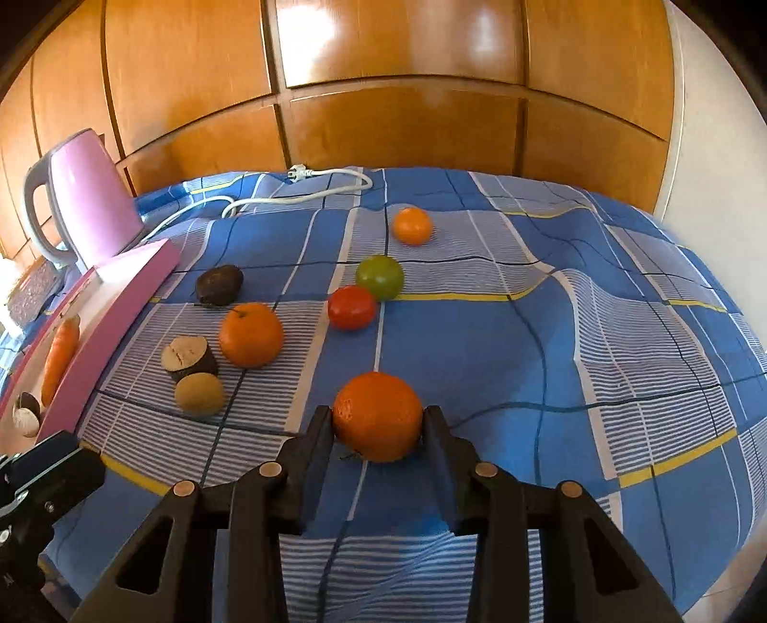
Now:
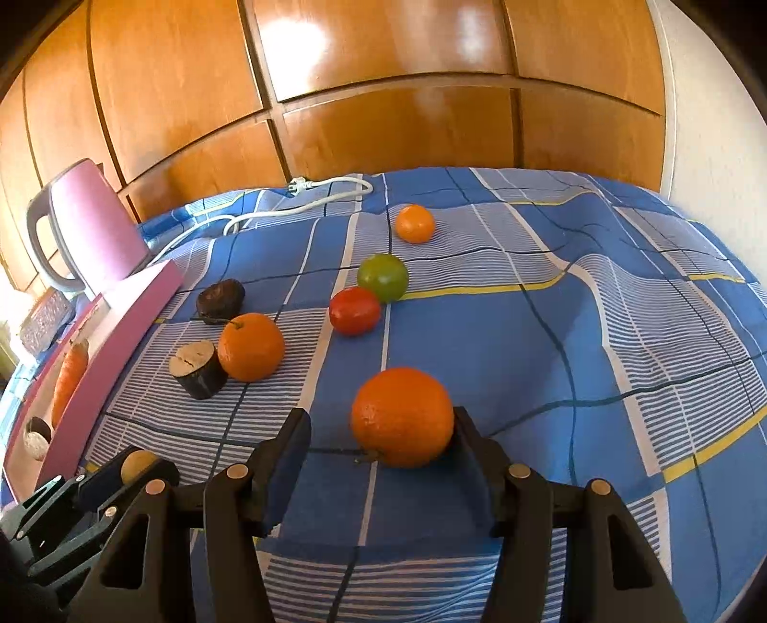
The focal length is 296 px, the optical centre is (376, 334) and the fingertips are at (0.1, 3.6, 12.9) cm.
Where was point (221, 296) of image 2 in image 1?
[220, 281]
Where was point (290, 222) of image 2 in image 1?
[289, 210]
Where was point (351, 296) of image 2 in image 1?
[349, 294]
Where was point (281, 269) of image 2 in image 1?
[279, 258]
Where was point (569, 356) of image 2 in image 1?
[547, 363]
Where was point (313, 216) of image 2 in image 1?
[312, 207]
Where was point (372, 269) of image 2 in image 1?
[370, 269]
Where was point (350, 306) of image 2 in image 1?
[347, 304]
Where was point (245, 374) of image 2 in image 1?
[245, 361]
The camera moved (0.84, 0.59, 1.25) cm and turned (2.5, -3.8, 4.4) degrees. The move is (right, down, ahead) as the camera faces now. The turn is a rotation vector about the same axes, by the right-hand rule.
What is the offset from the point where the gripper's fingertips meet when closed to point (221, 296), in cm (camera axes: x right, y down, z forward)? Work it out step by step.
In image 1: (220, 281)
Lens distortion: significant, but it mostly cancels in the depth
Corrected for the turn = (220, 281) rotated by (-2.5, 3.8, -4.4) degrees = (242, 307)
Disparity in x = 242 − 221 = 21 px
Pixels from centre = 242 − 376 = -134 px
Depth = (focal length × move right − pixels from centre × move ahead) / disparity = (296 × 0.84 − (-134) × 1.25) / 21 = (248.64 − (-167.5)) / 21 = 416.14 / 21 = 19.8 cm
Right of the camera ≈ -11.6 cm
Down from the camera ≈ -2.9 cm
Offset = (right, down, depth) − fingertips = (-11.6, -2.9, 19.8) − (0.1, 3.6, 12.9) = (-11.7, -6.5, 6.9) cm
Between the fingers? no
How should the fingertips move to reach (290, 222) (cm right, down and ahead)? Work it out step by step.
In image 1: (289, 210)
Lens distortion: too large to triangulate
Estimated depth ≈ 30.6 cm
Right of the camera ≈ -9.7 cm
Down from the camera ≈ -12.7 cm
Offset = (right, down, depth) − fingertips = (-9.7, -12.7, 30.6) − (0.1, 3.6, 12.9) = (-9.8, -16.3, 17.7) cm
Between the fingers? no
